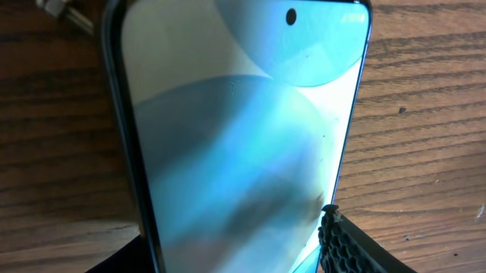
Q: For the fingertips to meet the phone at pixel (233,70), what sideways, vertical and forward/back shift is required?
A: The move is 0.2cm left, 5.9cm up and 0.5cm back.
